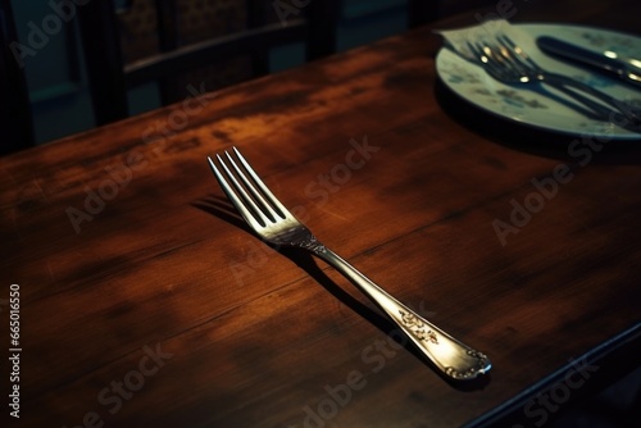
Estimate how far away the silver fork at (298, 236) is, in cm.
55.7
